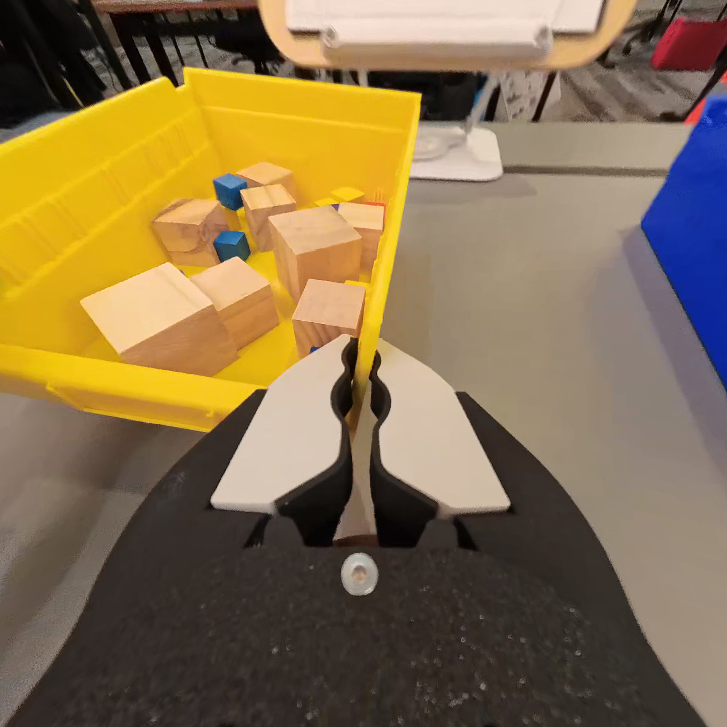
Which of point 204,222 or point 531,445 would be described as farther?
point 204,222

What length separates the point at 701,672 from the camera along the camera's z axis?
13.4cm

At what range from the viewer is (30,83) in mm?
846

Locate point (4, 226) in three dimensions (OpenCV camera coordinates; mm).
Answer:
(-191, -73, 163)

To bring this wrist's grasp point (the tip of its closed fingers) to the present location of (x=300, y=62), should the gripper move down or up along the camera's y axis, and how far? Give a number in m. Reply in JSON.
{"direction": "up", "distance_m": 0.298}

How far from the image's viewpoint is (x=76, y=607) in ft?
0.506

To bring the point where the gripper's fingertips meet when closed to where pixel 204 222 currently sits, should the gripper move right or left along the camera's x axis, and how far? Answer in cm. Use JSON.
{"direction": "left", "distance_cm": 12.4}

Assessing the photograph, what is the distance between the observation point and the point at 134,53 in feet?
6.597

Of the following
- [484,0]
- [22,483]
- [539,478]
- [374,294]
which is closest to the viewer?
[539,478]

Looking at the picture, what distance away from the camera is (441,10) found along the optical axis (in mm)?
278

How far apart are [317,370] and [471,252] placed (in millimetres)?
267

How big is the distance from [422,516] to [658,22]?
5391 millimetres

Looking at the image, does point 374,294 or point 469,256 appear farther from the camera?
point 469,256

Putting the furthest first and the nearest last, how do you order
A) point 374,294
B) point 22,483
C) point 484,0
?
point 484,0, point 22,483, point 374,294

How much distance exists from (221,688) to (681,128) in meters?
0.761

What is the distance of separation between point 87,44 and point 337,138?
129.1 cm

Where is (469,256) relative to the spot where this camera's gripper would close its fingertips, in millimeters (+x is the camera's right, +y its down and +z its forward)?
(107, -98, 162)

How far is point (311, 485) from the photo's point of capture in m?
0.067

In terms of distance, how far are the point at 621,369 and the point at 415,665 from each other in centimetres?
26.3

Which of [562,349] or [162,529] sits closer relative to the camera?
[162,529]

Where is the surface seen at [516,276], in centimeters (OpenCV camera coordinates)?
(14.4, -8.2, 28.7)

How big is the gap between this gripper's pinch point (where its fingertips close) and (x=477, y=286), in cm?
18.4

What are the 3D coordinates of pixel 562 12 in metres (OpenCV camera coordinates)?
(0.176, -0.310, 0.269)

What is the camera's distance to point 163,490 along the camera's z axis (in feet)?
0.214

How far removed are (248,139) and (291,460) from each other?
1.118ft

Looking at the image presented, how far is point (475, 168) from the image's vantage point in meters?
0.404

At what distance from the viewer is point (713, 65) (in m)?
2.743
